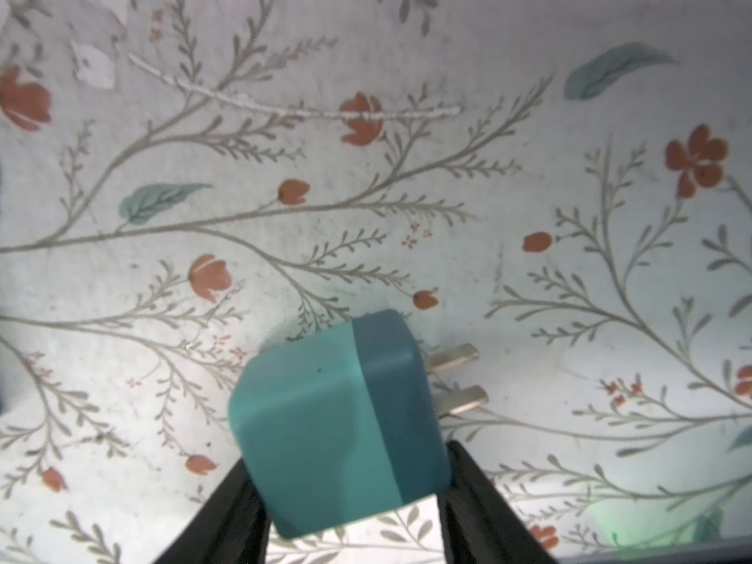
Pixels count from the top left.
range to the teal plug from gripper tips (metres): 0.037
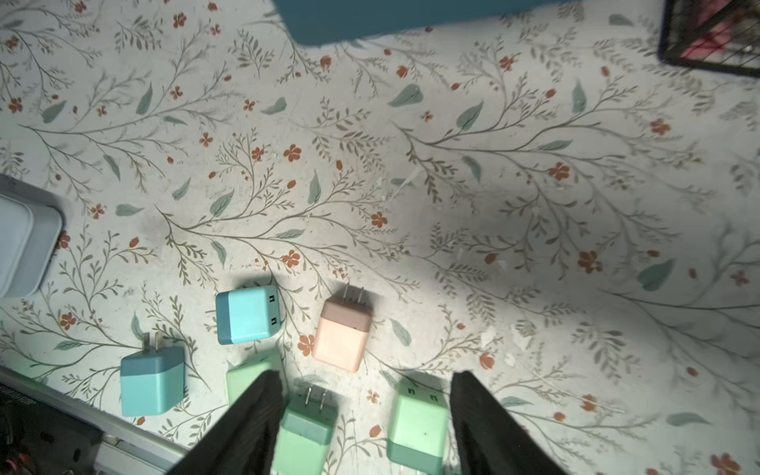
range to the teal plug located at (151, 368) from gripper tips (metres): 0.230
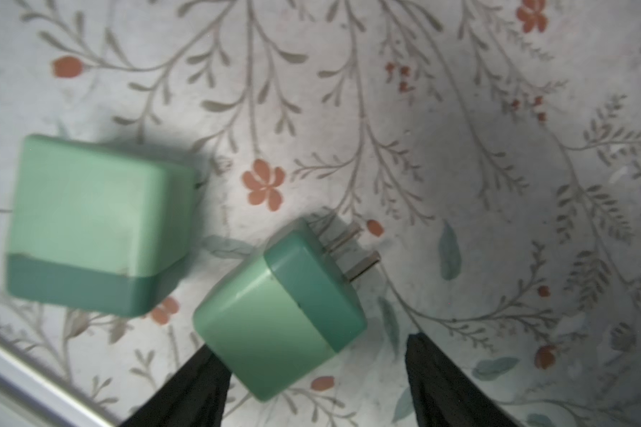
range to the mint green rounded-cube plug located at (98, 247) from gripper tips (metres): 0.081
